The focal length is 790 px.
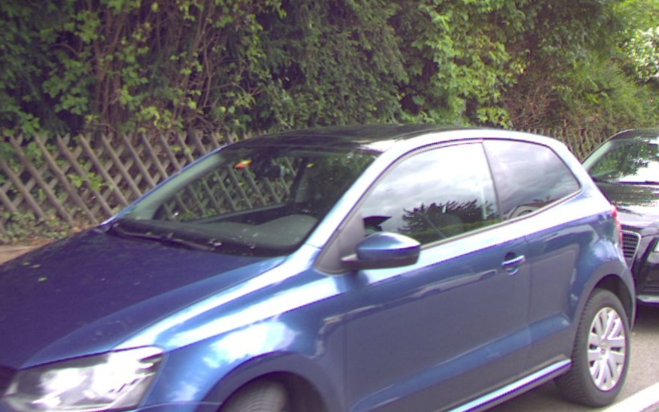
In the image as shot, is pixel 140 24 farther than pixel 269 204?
Yes

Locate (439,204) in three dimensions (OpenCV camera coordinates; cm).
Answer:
(65, -2, 501)

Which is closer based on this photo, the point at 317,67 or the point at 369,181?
the point at 369,181

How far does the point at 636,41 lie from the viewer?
14.4 metres

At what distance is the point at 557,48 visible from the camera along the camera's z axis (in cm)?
1141

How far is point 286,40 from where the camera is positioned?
25.9ft

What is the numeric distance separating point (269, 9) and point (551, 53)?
4577 mm

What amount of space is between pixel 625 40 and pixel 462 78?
22.2 ft

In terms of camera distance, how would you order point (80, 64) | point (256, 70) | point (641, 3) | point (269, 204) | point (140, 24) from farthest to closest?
point (641, 3) > point (256, 70) > point (140, 24) > point (80, 64) > point (269, 204)

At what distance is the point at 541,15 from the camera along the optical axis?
11690 millimetres

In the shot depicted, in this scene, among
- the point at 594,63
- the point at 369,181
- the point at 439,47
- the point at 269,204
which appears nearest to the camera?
the point at 369,181

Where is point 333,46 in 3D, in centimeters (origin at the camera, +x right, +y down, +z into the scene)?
(5, -158, 815)

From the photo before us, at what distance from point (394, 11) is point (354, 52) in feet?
4.15

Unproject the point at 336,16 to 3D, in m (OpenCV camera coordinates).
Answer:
(0.07, -1.94, 8.40)

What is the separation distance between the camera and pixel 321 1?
318 inches

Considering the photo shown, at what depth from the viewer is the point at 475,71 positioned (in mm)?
10211

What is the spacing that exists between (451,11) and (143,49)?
4289 millimetres

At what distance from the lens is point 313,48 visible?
26.0 feet

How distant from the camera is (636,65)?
14762 millimetres

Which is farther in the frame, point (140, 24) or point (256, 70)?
point (256, 70)

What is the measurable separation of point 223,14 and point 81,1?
1230mm

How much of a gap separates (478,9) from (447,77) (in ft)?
2.90

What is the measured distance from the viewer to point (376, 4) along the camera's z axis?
333 inches
